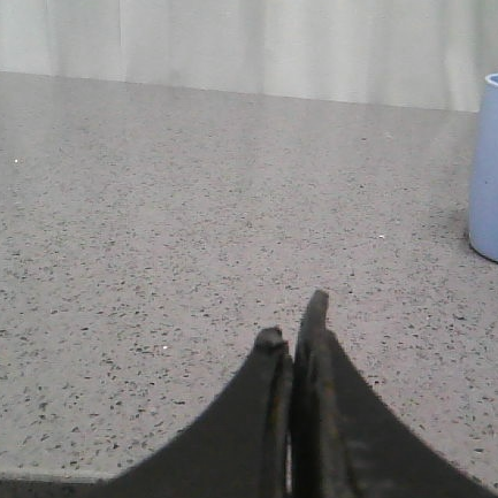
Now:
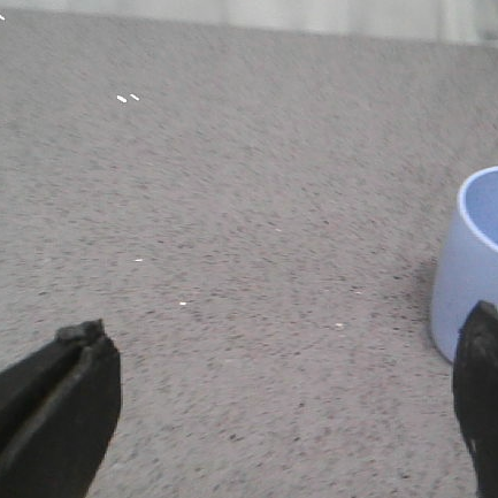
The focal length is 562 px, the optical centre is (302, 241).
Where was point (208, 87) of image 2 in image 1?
[248, 121]
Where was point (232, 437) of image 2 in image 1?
[284, 291]
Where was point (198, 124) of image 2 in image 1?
[240, 136]
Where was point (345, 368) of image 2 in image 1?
[389, 261]
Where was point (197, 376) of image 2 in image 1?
[247, 257]
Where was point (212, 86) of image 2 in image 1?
[251, 120]
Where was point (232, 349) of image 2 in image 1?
[280, 245]
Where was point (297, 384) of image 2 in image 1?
[343, 267]
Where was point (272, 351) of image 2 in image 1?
[317, 248]
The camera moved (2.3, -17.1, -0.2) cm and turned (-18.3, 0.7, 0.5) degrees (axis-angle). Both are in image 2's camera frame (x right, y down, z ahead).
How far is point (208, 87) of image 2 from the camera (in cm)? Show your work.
In image 1: (248, 121)
Lens distortion: small
Without the rotation = (248, 121) rotated by (18.3, -0.7, -0.5) degrees = (231, -88)
Disparity in y = -88 - 87 = -175 px
Pixels from centre = -88 - 241 = -329 px
Depth = (focal length × move down - pixels from centre × move ahead) / disparity = (562 × (-17.1) - (-329) × (-0.2)) / (-175) = (-9610.2 - 65.8) / (-175) = -9676 / (-175) = 55.3 cm
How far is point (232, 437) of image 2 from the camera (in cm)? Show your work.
In image 1: (284, 291)
Lens distortion: small
Without the rotation = (284, 291) rotated by (18.3, -0.7, -0.5) degrees = (276, 109)
Disparity in y = 109 - 437 = -328 px
Pixels from centre = 109 - 241 = -132 px
Depth = (focal length × move down - pixels from centre × move ahead) / disparity = (562 × (-17.1) - (-132) × (-0.2)) / (-328) = (-9610.2 - 26.4) / (-328) = -9636.6 / (-328) = 29.4 cm
